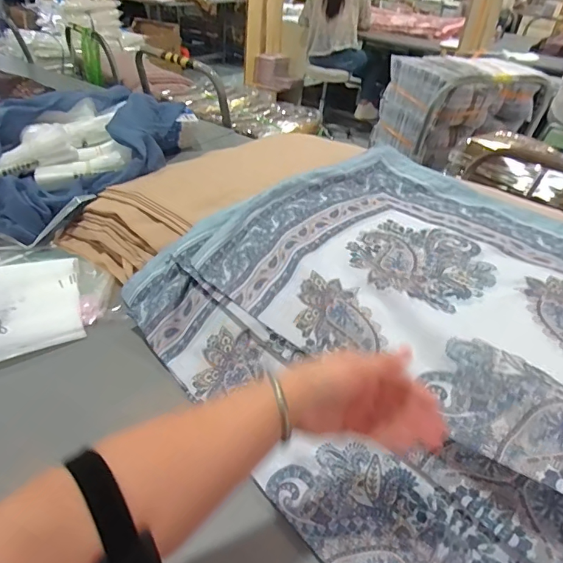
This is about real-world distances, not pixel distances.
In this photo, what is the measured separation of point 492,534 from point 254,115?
4.561ft

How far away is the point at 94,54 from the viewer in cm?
174.1

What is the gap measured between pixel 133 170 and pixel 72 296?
0.319 m

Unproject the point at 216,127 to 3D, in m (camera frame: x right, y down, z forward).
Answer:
(-0.186, -0.440, 1.266)

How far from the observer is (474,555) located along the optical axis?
17.52 inches

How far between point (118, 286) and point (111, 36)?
6.396 feet

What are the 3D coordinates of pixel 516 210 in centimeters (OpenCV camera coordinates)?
(41.2, -12.6, 82.9)

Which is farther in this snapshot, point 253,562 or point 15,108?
point 15,108

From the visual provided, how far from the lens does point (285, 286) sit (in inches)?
24.72

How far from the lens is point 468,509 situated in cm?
45.4

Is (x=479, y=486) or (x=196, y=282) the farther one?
(x=196, y=282)

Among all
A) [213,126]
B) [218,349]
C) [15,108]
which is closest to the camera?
[218,349]

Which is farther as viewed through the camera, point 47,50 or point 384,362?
point 47,50

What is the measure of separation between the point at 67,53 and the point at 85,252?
1707 millimetres

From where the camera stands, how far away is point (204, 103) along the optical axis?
1.604 m

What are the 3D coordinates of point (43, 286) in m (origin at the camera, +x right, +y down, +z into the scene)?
(-0.384, 0.008, 0.702)

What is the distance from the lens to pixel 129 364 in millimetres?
668

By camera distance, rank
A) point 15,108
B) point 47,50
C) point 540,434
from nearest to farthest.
1. point 540,434
2. point 15,108
3. point 47,50

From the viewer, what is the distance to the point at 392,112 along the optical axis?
1.838 metres

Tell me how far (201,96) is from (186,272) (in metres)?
1.189

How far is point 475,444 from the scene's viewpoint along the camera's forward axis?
0.444 meters

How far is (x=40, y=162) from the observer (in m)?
0.921

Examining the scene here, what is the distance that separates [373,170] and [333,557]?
680 millimetres
